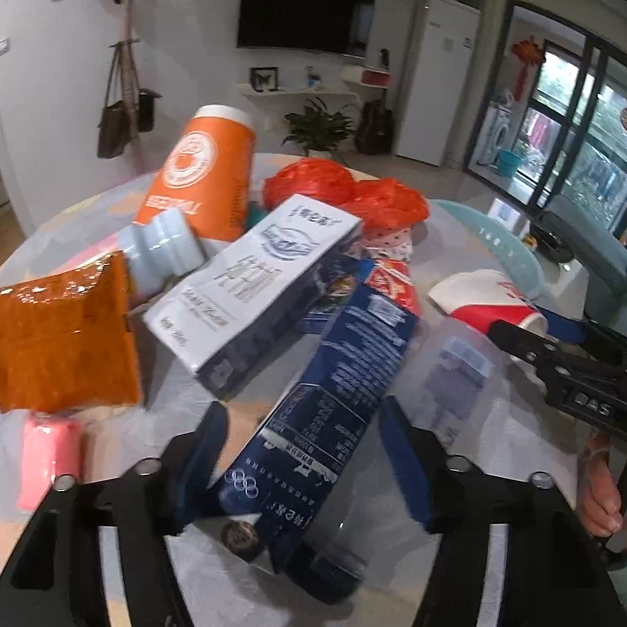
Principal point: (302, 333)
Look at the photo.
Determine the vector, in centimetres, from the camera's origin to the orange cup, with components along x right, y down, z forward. (-6.6, -9.9, 17.0)
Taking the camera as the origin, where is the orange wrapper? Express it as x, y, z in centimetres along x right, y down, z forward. (-12.1, 0.6, 11.3)
